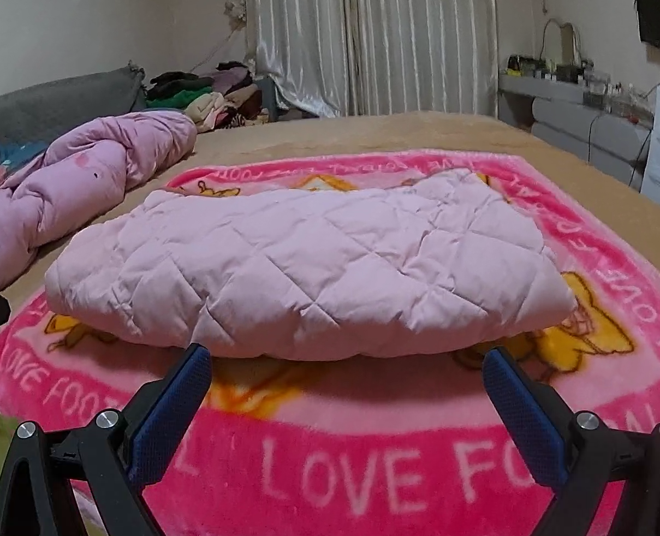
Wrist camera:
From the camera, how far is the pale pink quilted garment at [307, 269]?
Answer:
approximately 10.7 inches
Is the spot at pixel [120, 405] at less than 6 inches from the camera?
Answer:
no
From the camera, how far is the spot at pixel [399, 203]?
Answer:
approximately 14.0 inches
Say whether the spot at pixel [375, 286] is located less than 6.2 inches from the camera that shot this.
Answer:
no
